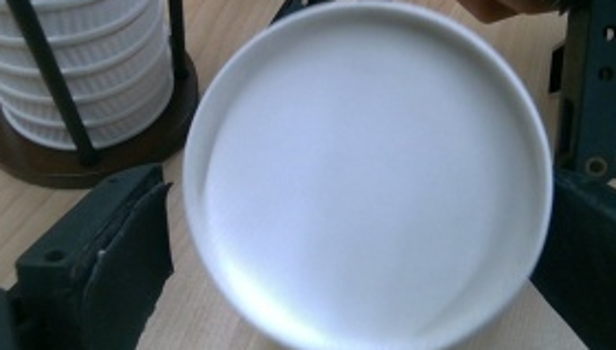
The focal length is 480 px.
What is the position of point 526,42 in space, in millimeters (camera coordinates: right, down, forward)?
(142, -86, 312)

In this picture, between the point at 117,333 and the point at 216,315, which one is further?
the point at 216,315

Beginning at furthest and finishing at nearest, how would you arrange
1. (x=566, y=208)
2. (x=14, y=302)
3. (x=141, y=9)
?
(x=141, y=9) → (x=566, y=208) → (x=14, y=302)

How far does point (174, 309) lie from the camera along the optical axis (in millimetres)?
186

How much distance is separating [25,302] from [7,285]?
0.14 meters

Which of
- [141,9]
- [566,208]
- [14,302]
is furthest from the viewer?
[141,9]

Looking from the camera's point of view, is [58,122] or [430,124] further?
[58,122]

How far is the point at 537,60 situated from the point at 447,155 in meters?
0.27

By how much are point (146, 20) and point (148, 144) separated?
2.26 inches

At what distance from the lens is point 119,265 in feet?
0.25

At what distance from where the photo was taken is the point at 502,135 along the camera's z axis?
7.4 cm

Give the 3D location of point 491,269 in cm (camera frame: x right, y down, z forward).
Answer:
(2.9, 1.5, 7.6)

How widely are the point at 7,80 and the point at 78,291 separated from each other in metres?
0.15

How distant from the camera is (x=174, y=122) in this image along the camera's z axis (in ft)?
0.74

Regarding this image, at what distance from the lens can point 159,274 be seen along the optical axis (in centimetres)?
9.2

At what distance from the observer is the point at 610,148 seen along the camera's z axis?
0.12 metres

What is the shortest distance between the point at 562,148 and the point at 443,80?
0.07 meters

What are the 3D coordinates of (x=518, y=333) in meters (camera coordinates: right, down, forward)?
(0.086, 0.065, 0.199)

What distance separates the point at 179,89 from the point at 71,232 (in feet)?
0.57

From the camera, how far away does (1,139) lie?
0.21m

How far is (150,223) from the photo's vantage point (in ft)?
0.29

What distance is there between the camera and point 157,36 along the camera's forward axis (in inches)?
7.72
